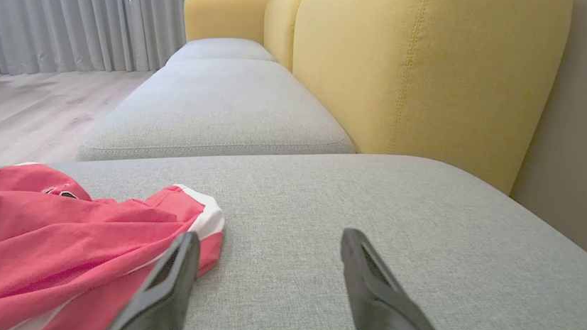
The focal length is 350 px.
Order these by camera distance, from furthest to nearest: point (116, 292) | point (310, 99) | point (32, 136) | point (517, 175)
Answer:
point (32, 136) > point (310, 99) > point (517, 175) > point (116, 292)

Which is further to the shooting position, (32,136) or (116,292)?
(32,136)

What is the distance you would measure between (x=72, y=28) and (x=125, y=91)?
1253 millimetres

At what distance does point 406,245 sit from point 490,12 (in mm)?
476

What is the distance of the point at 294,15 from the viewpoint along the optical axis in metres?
1.665

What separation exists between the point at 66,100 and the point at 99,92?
0.894ft

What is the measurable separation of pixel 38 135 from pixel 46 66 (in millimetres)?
2134

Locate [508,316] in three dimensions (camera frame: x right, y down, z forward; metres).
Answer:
(0.154, 0.108, 0.246)

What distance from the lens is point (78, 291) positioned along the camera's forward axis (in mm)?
179

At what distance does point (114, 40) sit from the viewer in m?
3.368

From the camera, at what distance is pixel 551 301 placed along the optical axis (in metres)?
0.264

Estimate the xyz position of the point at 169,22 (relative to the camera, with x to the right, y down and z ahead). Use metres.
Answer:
(-1.175, -1.338, 3.410)

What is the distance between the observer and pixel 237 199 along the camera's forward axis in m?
0.360

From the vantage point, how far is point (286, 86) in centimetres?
108.3

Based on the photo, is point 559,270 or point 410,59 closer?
point 559,270

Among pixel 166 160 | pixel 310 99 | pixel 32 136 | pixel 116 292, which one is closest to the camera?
pixel 116 292

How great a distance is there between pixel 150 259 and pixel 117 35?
3742 mm

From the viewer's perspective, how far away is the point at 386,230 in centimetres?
33.1

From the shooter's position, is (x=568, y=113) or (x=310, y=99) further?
(x=310, y=99)

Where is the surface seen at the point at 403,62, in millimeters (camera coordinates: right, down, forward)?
(186, -172, 642)

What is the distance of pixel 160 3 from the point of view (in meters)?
3.343

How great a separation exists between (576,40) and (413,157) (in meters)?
0.384

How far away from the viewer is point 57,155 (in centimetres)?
145.0
